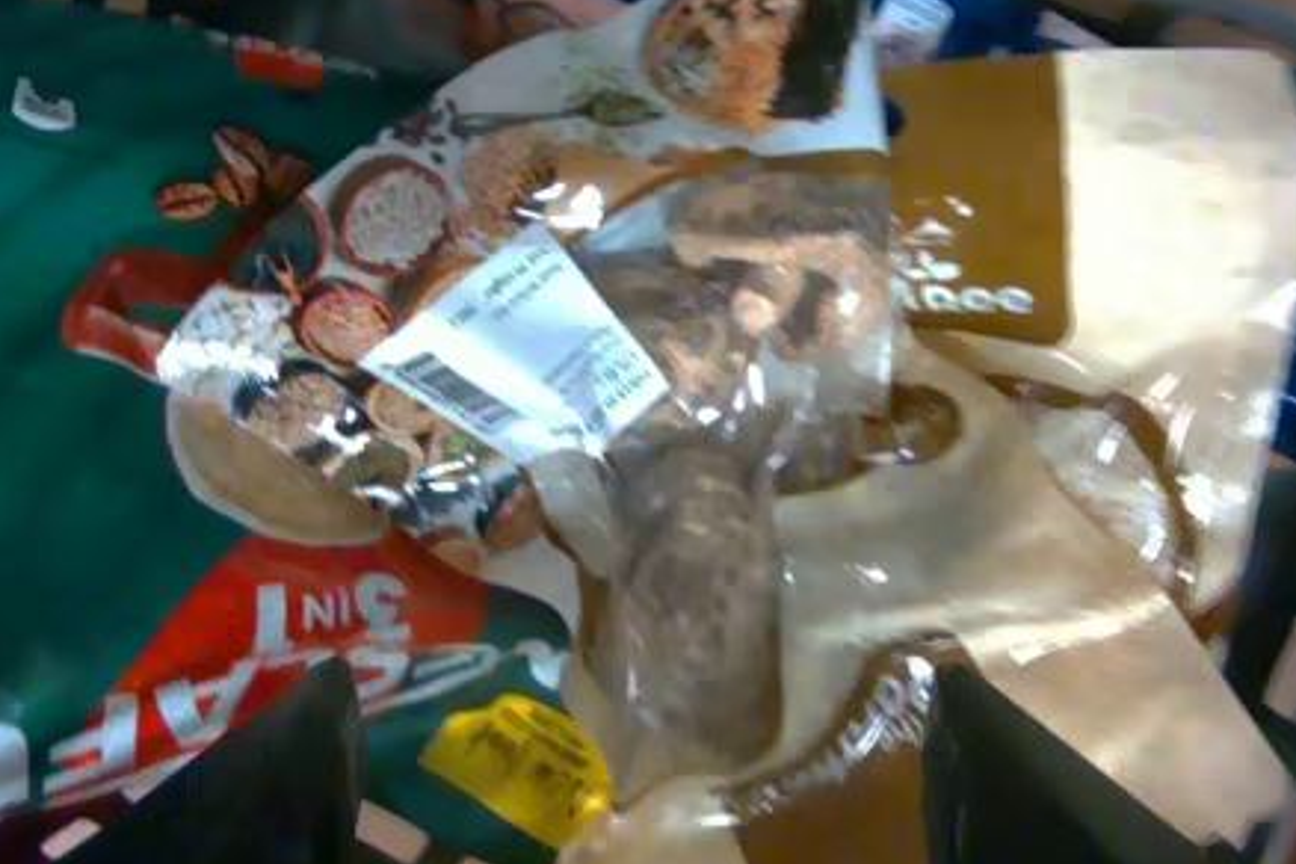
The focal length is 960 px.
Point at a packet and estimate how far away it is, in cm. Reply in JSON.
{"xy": [1105, 173], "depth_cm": 19.2}
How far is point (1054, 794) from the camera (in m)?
0.067
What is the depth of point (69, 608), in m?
0.155
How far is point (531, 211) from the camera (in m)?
0.168
